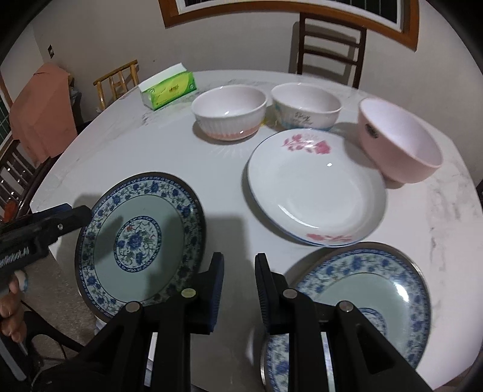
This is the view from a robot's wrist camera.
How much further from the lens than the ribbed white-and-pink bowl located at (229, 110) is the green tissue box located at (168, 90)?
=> 7.5 cm
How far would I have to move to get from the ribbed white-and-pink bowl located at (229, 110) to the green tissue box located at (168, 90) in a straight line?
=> 21.3 cm
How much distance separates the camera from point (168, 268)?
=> 17.5 cm
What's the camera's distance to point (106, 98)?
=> 116.3 cm
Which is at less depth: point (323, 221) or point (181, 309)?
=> point (181, 309)
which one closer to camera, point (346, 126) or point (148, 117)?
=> point (346, 126)
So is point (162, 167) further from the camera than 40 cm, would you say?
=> nope
